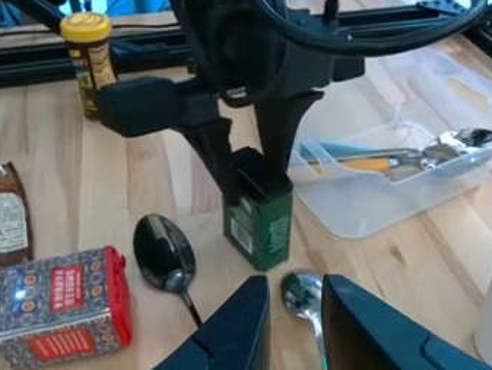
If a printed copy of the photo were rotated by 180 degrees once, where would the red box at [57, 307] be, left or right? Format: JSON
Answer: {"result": "right"}
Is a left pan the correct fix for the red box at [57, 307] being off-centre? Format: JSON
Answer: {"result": "yes"}
